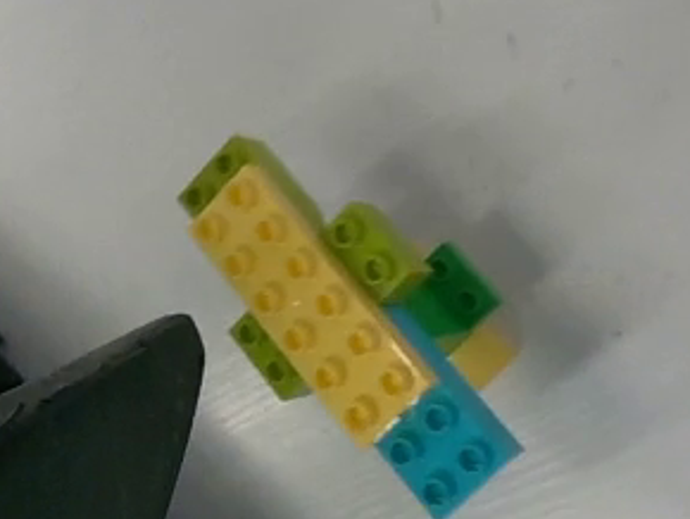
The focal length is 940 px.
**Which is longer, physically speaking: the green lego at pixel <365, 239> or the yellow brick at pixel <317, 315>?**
the yellow brick

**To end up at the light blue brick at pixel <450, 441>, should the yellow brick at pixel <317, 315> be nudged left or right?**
right

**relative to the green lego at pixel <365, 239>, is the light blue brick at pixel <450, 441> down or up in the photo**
down

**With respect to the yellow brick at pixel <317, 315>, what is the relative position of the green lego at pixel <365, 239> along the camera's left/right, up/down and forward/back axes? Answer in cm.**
right by 1.4 centimetres; up by 2.4 centimetres; forward by 1.0 centimetres

